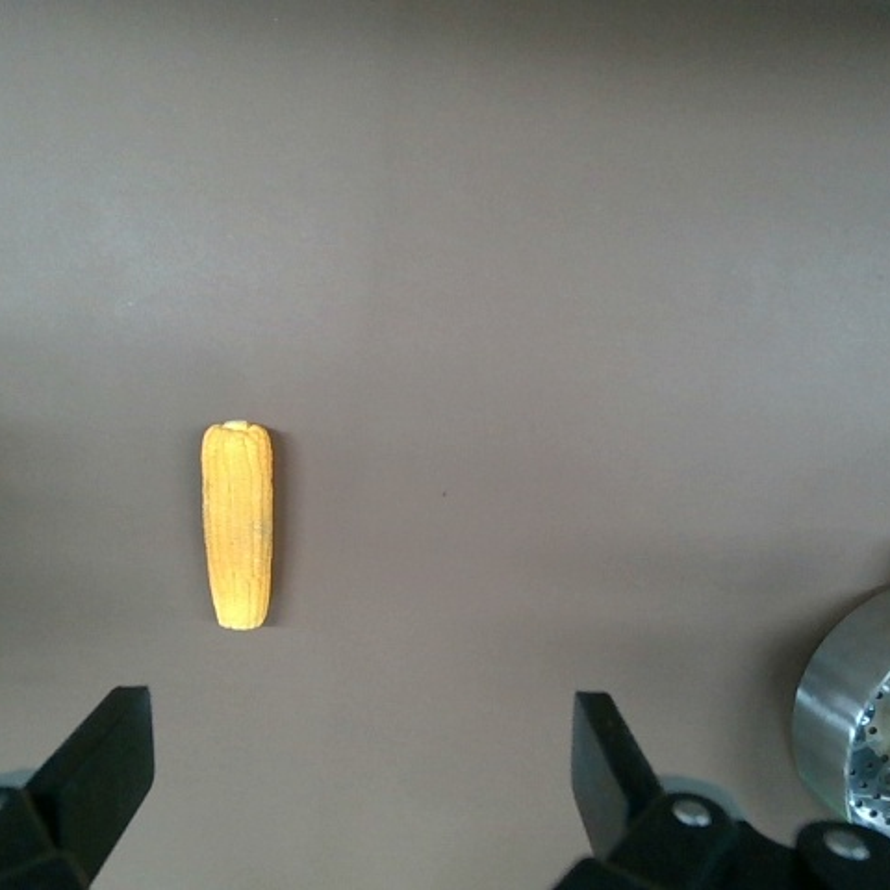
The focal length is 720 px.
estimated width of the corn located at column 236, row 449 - 0.05 meters
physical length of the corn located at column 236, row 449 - 0.15 meters
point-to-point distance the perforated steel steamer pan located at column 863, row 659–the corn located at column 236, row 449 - 0.47 meters
